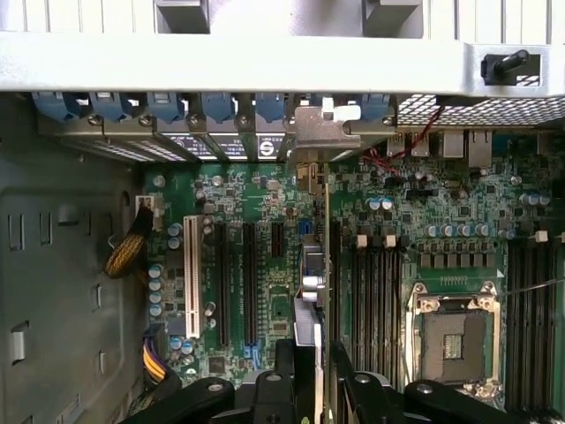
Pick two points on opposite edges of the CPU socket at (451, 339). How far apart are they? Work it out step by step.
Actual span ≈ 7.6 cm
Endpoints: (405, 339), (500, 339)
Span in pixels = 500 − 405 = 95 px
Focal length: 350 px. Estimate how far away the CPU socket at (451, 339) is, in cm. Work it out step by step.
Depth = focal length × actual span / span in pixels = 350 × 7.6 / 95 = 28.0 cm
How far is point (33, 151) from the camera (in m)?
0.139
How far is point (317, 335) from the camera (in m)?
0.123
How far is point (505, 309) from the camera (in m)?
0.271
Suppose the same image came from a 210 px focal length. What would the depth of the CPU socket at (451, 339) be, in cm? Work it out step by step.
Depth = focal length × actual span / span in pixels = 210 × 7.6 / 95 = 16.8 cm
